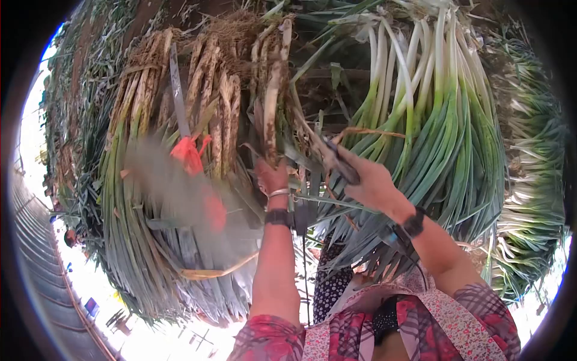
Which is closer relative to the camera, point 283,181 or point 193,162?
point 193,162

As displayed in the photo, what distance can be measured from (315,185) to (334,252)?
0.276 metres

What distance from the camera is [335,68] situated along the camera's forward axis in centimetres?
44.7

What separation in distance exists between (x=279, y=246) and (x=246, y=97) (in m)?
0.443

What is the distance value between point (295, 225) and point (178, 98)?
0.392 metres

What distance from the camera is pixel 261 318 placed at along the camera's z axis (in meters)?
0.213

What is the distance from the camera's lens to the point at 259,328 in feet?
0.637

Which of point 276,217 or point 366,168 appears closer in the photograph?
point 366,168

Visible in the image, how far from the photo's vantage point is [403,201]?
282mm

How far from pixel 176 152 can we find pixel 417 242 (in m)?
0.489

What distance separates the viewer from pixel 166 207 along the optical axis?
1.177 ft

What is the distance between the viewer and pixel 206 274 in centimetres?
40.1

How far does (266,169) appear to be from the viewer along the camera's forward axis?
442 millimetres

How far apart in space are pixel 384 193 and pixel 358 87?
0.602 meters

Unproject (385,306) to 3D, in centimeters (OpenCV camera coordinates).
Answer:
(16.6, 22.2, 25.8)

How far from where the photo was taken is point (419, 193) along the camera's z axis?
0.380 metres

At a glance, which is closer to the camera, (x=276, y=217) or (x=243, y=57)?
(x=276, y=217)

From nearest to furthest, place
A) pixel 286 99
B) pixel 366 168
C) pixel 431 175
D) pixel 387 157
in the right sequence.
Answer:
pixel 366 168
pixel 431 175
pixel 387 157
pixel 286 99

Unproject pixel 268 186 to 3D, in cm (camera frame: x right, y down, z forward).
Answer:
(-6.3, 0.1, 43.1)

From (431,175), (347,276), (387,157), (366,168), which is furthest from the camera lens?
(347,276)

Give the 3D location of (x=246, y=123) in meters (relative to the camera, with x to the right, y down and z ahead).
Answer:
(-0.139, -0.180, 0.501)

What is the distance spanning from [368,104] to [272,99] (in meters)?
0.265

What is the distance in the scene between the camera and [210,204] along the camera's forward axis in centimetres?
39.3
